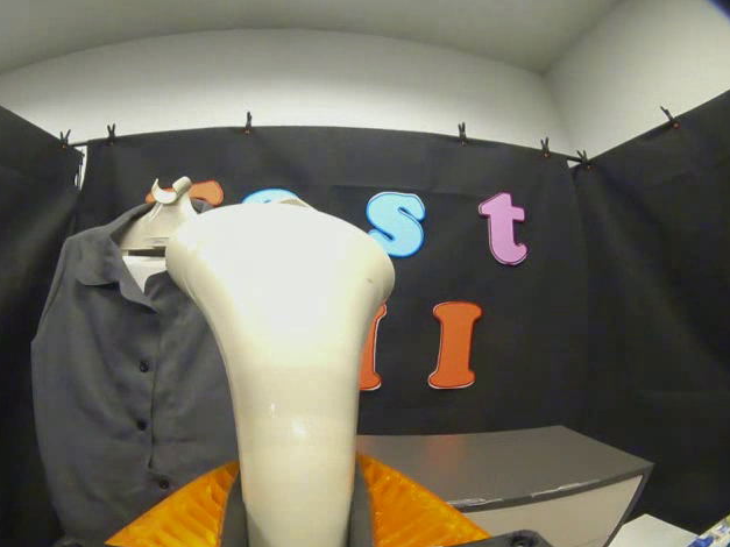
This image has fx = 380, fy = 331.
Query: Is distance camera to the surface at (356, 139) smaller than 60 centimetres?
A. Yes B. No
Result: B
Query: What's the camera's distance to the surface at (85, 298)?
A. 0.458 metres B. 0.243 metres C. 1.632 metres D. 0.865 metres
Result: A
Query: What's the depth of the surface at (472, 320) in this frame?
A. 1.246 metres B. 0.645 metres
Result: A
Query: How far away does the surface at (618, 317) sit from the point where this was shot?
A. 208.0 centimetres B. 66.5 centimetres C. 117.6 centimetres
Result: C
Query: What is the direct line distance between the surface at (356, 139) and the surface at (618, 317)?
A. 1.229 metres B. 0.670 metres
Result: A
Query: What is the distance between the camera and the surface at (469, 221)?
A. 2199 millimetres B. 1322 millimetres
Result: B
